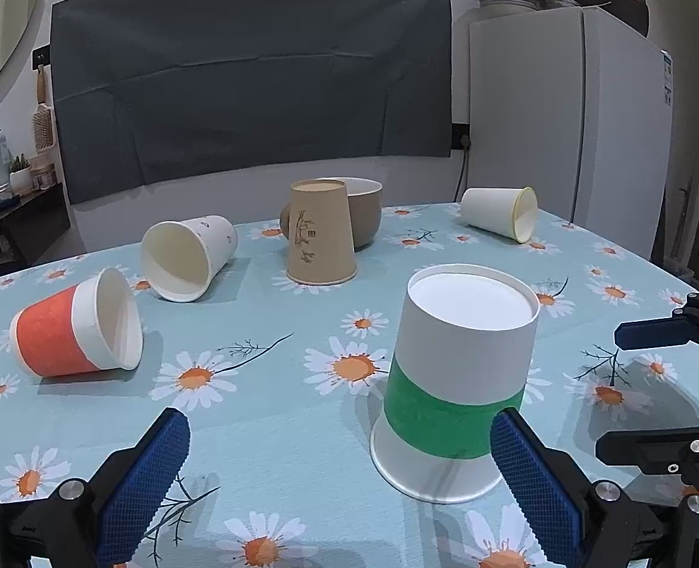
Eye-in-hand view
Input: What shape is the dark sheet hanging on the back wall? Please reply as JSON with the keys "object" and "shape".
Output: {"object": "dark sheet", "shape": "rectangular"}
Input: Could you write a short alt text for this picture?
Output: Several cups, some upright and some tipped over, sit on a daisy-print tablecloth in front of a robot gripper.
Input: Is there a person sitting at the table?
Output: No, nobody is there.
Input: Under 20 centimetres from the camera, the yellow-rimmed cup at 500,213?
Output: no
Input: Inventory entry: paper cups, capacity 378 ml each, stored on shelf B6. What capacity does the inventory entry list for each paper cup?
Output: 378 ml
